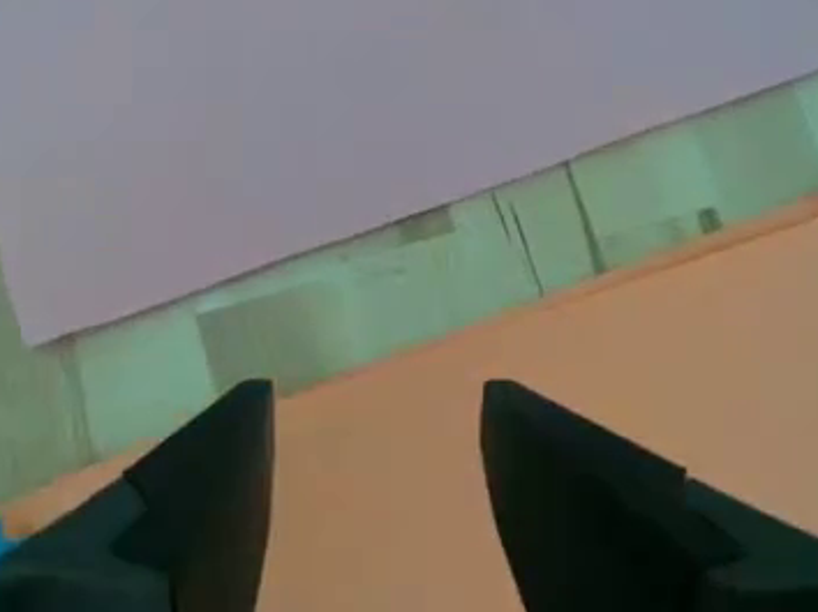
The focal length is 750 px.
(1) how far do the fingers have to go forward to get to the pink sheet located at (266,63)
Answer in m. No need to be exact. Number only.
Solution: 0.16
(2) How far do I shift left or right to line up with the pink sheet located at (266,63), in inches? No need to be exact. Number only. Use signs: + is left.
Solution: 1
